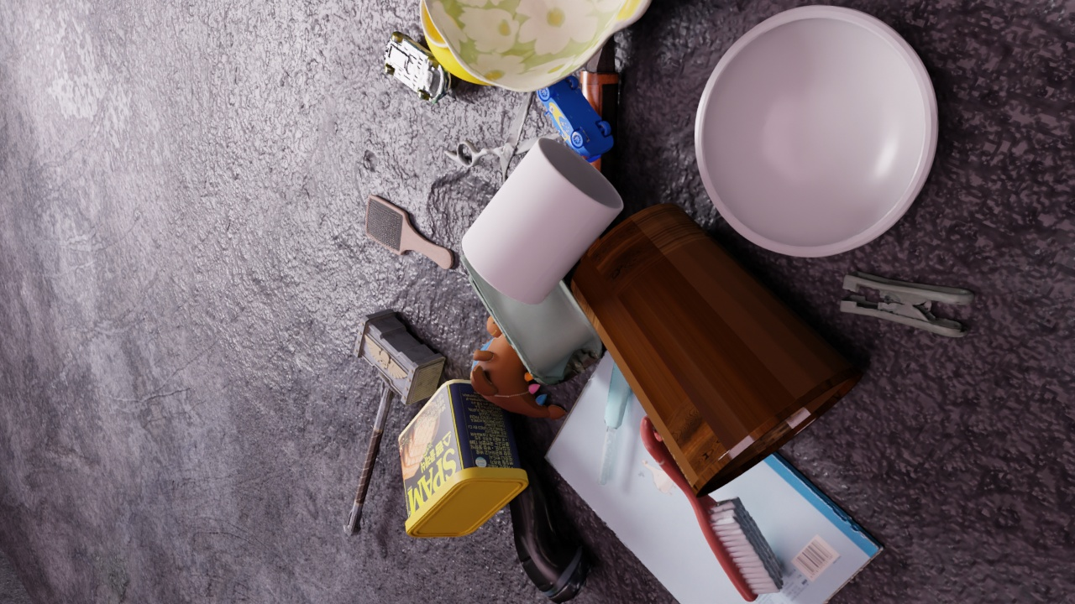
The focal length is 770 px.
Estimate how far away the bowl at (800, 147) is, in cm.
48.3
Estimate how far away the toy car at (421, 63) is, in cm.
71.5
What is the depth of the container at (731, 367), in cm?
53.1
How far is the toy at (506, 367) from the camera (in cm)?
70.8
